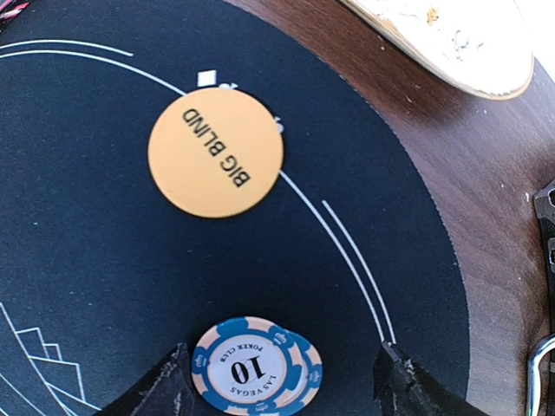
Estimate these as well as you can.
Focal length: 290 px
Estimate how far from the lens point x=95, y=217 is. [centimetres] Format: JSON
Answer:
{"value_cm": 9.2}
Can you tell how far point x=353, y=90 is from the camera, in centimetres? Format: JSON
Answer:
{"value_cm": 12.1}
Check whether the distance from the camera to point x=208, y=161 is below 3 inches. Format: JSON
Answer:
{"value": false}
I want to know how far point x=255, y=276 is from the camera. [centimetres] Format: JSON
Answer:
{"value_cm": 10.3}
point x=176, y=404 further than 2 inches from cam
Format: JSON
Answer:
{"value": true}
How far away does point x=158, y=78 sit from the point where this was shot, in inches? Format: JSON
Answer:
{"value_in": 4.0}
